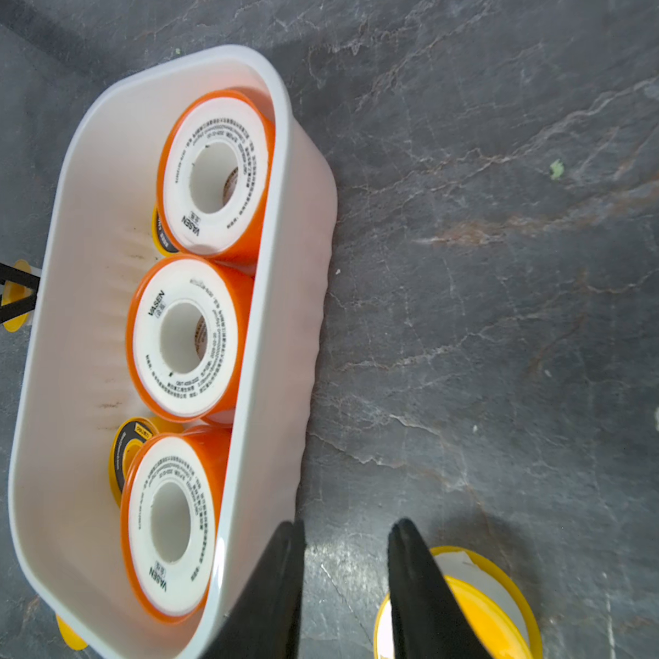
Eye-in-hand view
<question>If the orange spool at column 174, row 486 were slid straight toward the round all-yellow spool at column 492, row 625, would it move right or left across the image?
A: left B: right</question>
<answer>B</answer>
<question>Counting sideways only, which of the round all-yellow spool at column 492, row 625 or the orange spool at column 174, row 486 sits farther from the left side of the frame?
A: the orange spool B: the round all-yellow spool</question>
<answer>B</answer>
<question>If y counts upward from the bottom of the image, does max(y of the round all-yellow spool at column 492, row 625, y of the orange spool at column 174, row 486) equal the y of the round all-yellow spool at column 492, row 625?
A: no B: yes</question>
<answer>A</answer>
